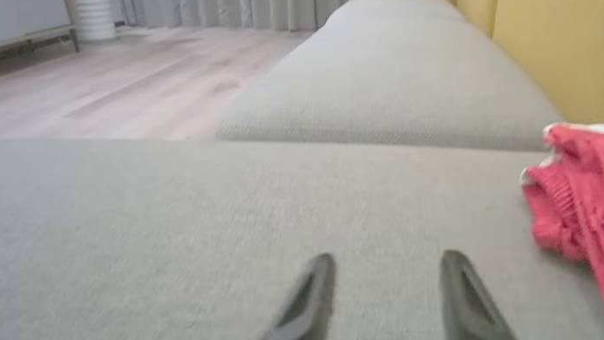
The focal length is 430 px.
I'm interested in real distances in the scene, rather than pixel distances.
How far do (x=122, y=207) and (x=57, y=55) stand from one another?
3.11 metres

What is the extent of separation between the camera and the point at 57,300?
247 millimetres

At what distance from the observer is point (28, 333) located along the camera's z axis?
228 mm

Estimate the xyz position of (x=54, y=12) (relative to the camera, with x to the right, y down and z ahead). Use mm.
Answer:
(-1415, -897, 2894)

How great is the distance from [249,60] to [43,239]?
253.0 cm

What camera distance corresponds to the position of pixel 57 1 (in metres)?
2.91

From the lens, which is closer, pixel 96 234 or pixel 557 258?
pixel 557 258

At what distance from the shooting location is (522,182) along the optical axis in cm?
31.2

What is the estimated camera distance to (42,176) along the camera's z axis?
399 millimetres

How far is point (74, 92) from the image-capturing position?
2187 millimetres

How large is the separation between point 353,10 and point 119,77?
131.5cm

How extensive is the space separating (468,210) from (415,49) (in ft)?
2.32

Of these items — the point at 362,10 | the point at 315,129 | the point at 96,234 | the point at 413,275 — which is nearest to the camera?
the point at 413,275

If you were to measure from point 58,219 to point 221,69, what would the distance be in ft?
7.52

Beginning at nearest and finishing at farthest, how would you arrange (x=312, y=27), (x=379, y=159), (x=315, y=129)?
(x=379, y=159)
(x=315, y=129)
(x=312, y=27)

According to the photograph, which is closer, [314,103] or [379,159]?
[379,159]

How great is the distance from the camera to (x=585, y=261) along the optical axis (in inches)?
9.33

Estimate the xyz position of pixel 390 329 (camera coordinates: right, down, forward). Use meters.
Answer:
(0.044, 0.080, 0.204)

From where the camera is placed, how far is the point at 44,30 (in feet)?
9.23

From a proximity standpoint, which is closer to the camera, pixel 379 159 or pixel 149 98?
pixel 379 159

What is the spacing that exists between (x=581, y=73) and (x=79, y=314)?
2.414ft

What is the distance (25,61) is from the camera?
9.514ft

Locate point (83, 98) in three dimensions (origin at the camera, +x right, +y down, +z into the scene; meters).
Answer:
(-0.920, -0.291, 2.077)
